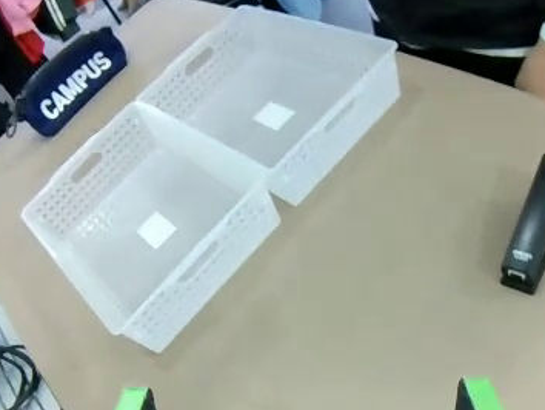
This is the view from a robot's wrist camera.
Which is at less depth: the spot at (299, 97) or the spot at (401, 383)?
The spot at (401, 383).
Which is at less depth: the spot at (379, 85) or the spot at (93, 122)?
The spot at (379, 85).
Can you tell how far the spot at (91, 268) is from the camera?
About 0.670 m.
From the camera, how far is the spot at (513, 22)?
About 0.645 m.
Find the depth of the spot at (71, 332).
About 0.629 m.
